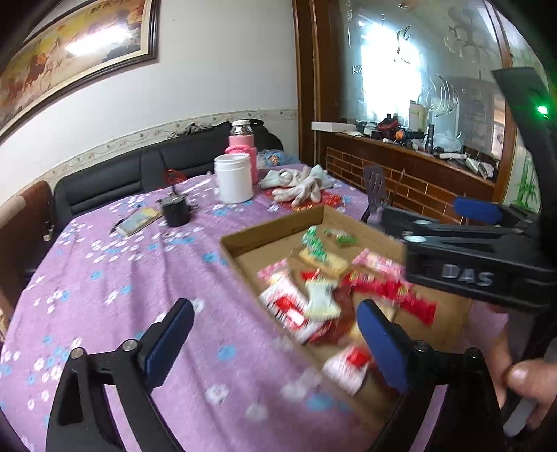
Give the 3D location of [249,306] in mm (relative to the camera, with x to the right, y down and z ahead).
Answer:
(-30, 80, 247)

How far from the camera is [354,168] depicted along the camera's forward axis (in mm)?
1121

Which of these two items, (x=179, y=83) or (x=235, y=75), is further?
(x=235, y=75)

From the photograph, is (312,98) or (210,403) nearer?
(210,403)

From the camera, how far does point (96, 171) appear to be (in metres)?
1.06

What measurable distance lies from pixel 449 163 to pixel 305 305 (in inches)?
35.32

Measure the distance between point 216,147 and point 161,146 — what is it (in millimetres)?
406

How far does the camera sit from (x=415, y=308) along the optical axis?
8.04 inches

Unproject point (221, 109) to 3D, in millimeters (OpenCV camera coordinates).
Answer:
(-426, -1044, 1445)

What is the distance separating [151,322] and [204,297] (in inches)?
3.10

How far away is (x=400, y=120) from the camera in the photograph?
3.028 feet

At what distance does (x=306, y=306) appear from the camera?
0.689 feet

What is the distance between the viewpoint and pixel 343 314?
0.20 m

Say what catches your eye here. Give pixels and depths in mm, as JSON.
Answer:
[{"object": "white packet", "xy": [322, 299], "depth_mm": 199}]

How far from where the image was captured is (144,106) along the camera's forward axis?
1158 millimetres

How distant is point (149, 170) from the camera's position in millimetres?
1198

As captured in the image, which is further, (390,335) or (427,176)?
(427,176)

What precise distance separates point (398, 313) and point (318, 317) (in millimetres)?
112
